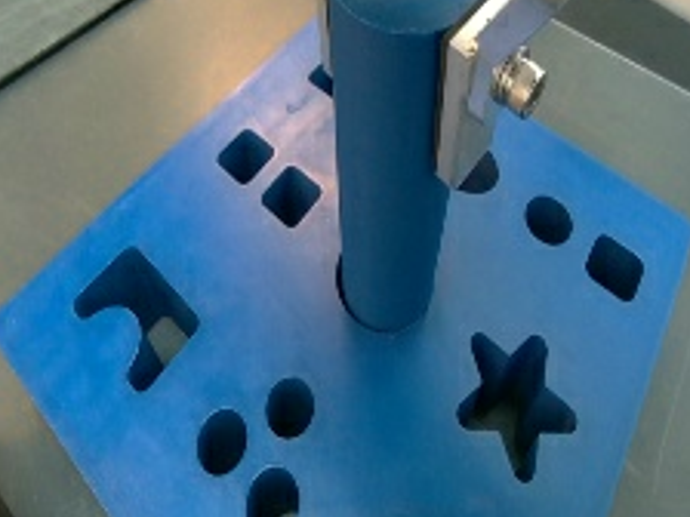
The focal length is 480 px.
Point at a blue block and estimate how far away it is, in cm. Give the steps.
Location: (546, 315)
Edge pixels: (77, 237), (616, 473)
Apparent span = √((616 − 77)² + (473 − 237)²) = 588 px
Real span ≈ 23.7 cm
Distance = focal length × real span / apparent span = 480 × 23.7 / 588 = 19.3 cm
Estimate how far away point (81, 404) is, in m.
0.18
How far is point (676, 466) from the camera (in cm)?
22.6
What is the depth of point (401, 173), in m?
0.13
